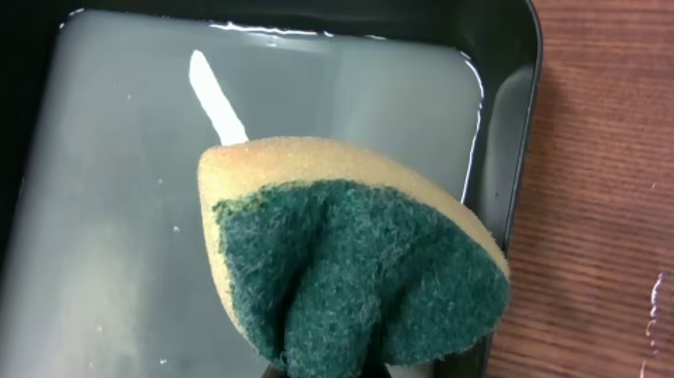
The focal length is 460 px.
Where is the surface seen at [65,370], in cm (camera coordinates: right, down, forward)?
(-10.5, 7.0, 17.1)

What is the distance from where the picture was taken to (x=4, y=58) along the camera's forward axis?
0.558ft

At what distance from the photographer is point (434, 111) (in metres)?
0.15

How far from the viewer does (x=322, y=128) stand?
0.531 feet

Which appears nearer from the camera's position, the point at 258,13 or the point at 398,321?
the point at 398,321

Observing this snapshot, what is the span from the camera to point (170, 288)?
167 millimetres

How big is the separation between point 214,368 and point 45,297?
76 mm

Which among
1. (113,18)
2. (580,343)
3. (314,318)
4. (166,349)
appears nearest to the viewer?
(314,318)

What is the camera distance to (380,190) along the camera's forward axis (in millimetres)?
78

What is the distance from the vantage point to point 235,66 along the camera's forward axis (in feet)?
0.56

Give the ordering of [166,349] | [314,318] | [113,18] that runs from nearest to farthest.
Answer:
[314,318] < [166,349] < [113,18]

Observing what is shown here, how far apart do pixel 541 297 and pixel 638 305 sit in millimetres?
28

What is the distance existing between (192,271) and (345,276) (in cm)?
10.5

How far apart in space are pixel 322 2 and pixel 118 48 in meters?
0.09

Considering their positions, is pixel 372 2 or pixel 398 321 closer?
pixel 398 321

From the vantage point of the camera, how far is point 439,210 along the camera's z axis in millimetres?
82

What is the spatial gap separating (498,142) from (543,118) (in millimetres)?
26

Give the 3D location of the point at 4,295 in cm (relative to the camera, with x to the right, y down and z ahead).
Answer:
(-13.4, 4.3, 17.9)

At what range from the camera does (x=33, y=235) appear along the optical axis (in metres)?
0.18

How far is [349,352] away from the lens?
2.96 inches

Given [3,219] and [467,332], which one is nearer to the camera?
[467,332]

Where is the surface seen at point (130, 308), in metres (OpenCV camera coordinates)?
(-0.078, 0.045, 0.169)

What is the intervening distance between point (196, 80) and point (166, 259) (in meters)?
0.07
